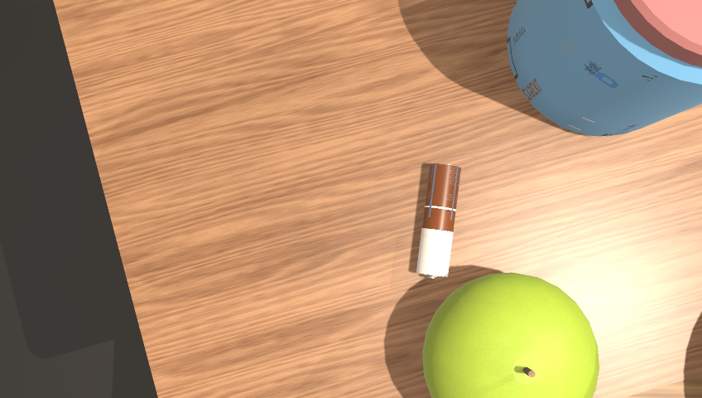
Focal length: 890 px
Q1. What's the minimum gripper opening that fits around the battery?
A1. Around 0.014m.

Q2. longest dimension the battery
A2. Around 0.051m.

